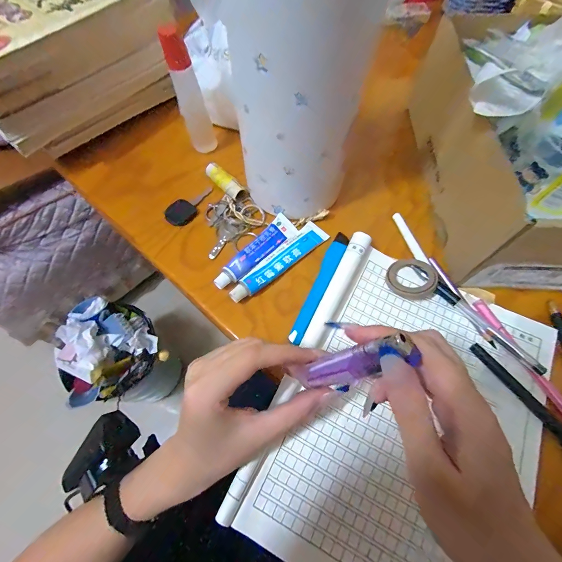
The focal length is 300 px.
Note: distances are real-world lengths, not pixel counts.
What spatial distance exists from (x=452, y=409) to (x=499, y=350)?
0.172 metres

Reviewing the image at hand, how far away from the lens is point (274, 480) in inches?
8.96

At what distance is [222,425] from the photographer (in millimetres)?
190

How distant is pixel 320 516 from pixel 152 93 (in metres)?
0.484

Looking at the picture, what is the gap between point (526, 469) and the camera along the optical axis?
0.757ft

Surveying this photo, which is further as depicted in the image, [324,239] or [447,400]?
[324,239]

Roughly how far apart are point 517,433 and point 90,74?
0.529m

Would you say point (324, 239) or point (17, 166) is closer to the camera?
point (324, 239)

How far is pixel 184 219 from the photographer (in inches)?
13.28

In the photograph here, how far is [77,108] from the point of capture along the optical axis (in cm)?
33.8

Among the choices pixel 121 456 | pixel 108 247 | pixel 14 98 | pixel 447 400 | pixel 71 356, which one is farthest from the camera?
pixel 108 247

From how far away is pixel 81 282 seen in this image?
84.3 centimetres

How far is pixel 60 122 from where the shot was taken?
335 mm

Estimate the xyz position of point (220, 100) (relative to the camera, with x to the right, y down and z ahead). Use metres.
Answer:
(-0.072, -0.214, 0.357)

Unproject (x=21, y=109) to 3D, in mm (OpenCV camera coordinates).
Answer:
(-256, -169, 298)

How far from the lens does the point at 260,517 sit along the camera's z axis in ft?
0.714

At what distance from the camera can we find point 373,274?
0.301 meters

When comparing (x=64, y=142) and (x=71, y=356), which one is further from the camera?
(x=71, y=356)

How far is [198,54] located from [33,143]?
20.9 centimetres

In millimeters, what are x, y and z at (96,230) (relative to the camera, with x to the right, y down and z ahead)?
(-468, -127, 768)

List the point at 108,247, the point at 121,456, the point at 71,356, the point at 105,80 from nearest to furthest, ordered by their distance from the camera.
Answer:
1. the point at 121,456
2. the point at 105,80
3. the point at 71,356
4. the point at 108,247

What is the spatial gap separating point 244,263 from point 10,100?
0.267 meters

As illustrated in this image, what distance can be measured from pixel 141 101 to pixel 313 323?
1.169ft
